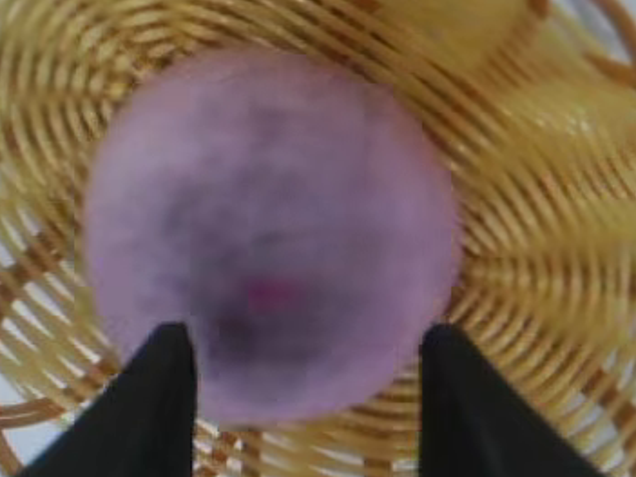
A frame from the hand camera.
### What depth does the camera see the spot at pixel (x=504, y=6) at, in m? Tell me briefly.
In this image, the depth of the spot at pixel (x=504, y=6) is roughly 0.137 m.

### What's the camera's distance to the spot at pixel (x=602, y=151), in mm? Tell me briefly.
Looking through the camera, the spot at pixel (x=602, y=151) is about 146 mm away.

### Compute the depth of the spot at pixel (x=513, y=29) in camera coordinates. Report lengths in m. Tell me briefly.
The spot at pixel (x=513, y=29) lies at roughly 0.140 m from the camera.

